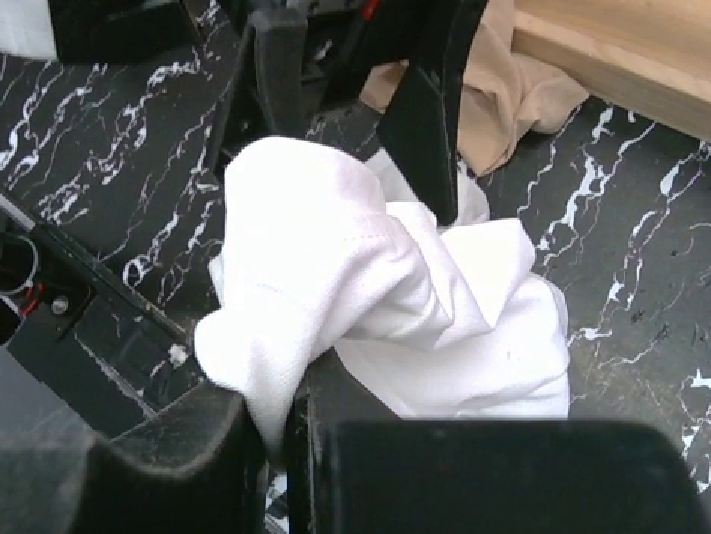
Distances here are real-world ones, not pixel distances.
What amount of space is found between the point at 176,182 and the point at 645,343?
0.458 metres

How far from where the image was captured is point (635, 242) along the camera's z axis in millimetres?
485

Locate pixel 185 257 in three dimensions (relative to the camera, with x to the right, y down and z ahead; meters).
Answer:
(-0.171, -0.009, 0.585)

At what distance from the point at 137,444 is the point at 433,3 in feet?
0.883

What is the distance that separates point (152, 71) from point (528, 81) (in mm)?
410

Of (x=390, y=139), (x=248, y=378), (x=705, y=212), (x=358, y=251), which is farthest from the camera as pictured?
(x=705, y=212)

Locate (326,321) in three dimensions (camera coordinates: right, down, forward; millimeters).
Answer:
(-6, 11, 116)

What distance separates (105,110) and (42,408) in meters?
0.335

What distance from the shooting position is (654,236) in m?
0.482

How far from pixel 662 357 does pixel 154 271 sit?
460 mm

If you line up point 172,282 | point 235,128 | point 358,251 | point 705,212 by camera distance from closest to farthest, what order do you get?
point 358,251 → point 235,128 → point 705,212 → point 172,282

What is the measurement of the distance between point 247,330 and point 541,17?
538 millimetres

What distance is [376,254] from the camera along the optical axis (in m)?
0.128

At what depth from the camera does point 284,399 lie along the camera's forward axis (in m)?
0.103

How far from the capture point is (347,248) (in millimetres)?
119

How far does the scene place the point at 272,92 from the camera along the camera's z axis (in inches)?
9.46

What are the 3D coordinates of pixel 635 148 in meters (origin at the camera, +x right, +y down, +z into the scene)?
(0.231, -0.099, 0.503)

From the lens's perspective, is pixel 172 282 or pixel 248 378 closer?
pixel 248 378

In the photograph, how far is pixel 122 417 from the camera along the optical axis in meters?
0.557

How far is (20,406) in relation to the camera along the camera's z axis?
0.591 metres

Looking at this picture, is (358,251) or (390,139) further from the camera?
(390,139)

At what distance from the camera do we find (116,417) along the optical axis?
22.00 inches

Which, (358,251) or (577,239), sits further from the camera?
(577,239)
